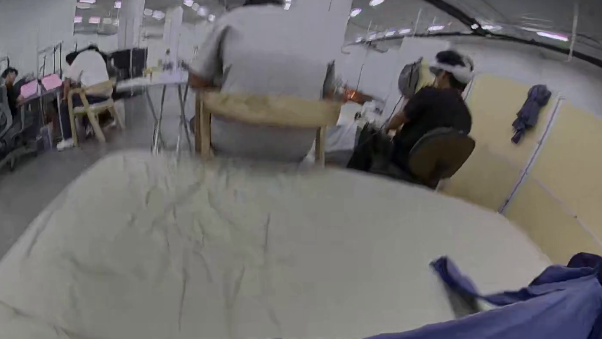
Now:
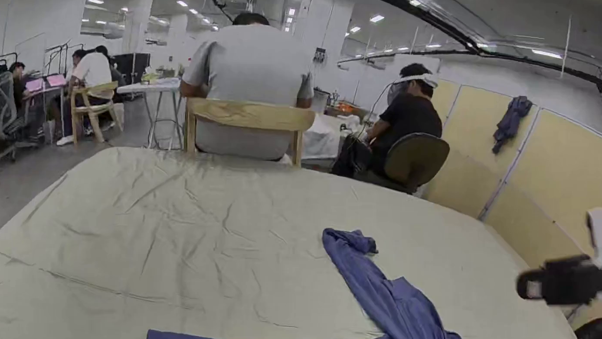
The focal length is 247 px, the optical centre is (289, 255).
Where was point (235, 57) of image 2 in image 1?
[252, 43]
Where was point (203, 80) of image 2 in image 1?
[216, 71]
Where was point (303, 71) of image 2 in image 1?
[329, 58]
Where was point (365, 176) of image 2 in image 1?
[386, 170]
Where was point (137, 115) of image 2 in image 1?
[139, 111]
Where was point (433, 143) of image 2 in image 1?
[461, 139]
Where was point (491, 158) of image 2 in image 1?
[510, 148]
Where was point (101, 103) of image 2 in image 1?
[100, 102]
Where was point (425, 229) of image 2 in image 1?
[462, 234]
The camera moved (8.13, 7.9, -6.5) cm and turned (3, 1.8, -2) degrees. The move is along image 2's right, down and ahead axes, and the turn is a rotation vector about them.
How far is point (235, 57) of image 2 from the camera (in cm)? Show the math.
In image 1: (252, 43)
Lens distortion: too large to triangulate
Depth by eye: about 68.1 cm
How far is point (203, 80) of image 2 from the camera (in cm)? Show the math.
In image 1: (216, 71)
Lens distortion: too large to triangulate
Depth by eye: about 77.4 cm
